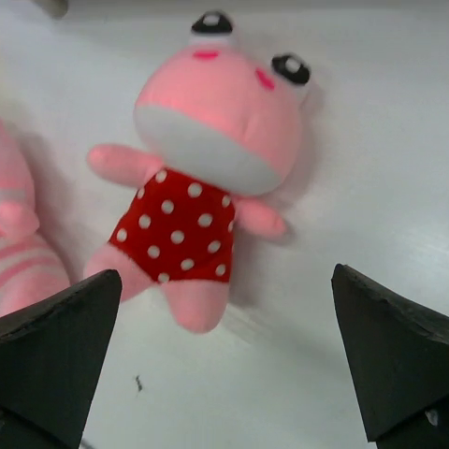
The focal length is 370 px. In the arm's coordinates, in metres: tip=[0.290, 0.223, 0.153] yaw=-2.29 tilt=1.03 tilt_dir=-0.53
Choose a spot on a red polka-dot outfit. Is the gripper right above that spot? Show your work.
Red polka-dot outfit: at (175, 229)
Spot straight below the gripper: (286, 274)
Offset right in the picture: about -0.055 m
Offset up in the picture: about 0.028 m
Picture right, in the arm's axes = (cos(yaw), sin(yaw)) = (cos(-2.29), sin(-2.29)) = (-0.659, -0.752)
Picture up, in the arm's axes = (-sin(yaw), cos(yaw)) = (0.752, -0.659)
Move = offset right * picture right + offset up * picture up = -0.055 * (-0.659, -0.752) + 0.028 * (0.752, -0.659) = (0.057, 0.023) m
Target = tip + move = (0.290, 0.223) + (0.057, 0.023) = (0.347, 0.246) m
Length of the move = sqrt(0.057^2 + 0.023^2) = 0.061 m
Lined up (within 0.02 m)? 0.061 >= 0.02, so no
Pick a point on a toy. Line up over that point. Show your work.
Toy: at (216, 114)
Spot straight below the gripper: (286, 274)
Offset right in the picture: about -0.018 m
Offset up in the picture: about 0.086 m
Picture right, in the arm's axes = (cos(yaw), sin(yaw)) = (cos(-2.29), sin(-2.29)) = (-0.659, -0.752)
Picture up, in the arm's axes = (-sin(yaw), cos(yaw)) = (0.752, -0.659)
Move = offset right * picture right + offset up * picture up = -0.018 * (-0.659, -0.752) + 0.086 * (0.752, -0.659) = (0.077, -0.043) m
Target = tip + move = (0.290, 0.223) + (0.077, -0.043) = (0.367, 0.180) m
Length of the move = sqrt(0.077^2 + (-0.043)^2) = 0.088 m
Lined up before moving (within 0.02 m)? 0.088 >= 0.02, so no
